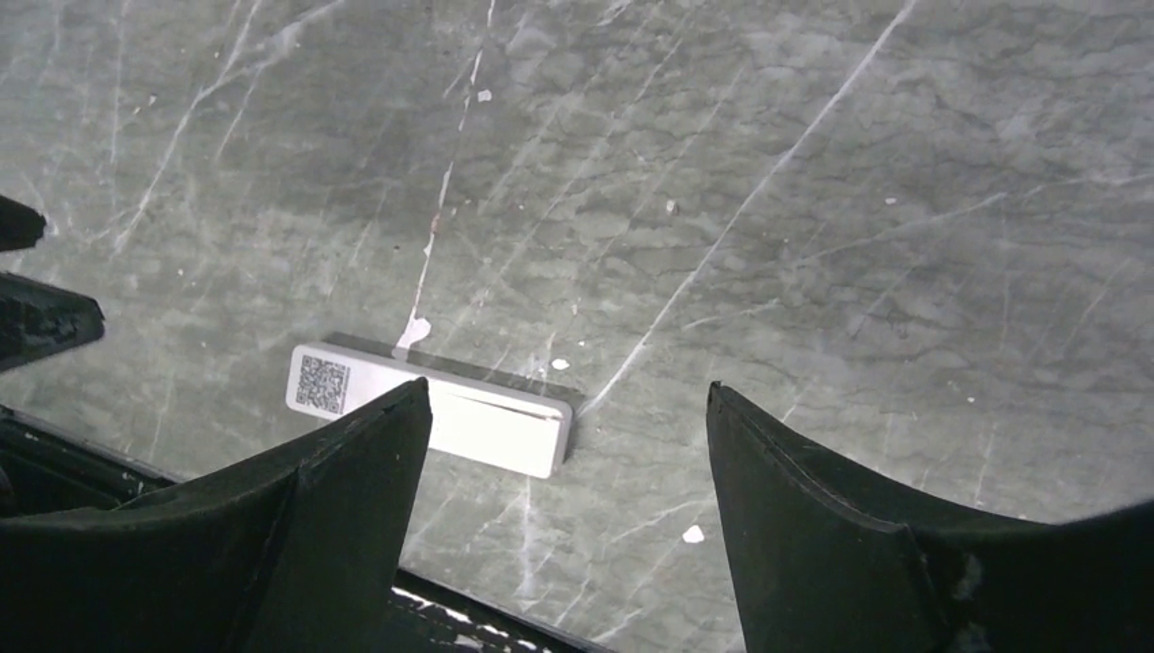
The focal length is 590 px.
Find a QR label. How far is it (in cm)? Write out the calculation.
Position in the image: (323, 387)
Edge pixels: (316, 407), (328, 360)
Apparent size = √((328 - 316)² + (407 - 360)²) = 49 px
Actual size ≈ 2.5 cm
Distance from the camera = focal length · actual size / apparent size = 590 · 2.5 / 49 = 30.1 cm
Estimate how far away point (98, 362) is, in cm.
35.7
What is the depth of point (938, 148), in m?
0.26
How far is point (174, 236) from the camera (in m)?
0.34
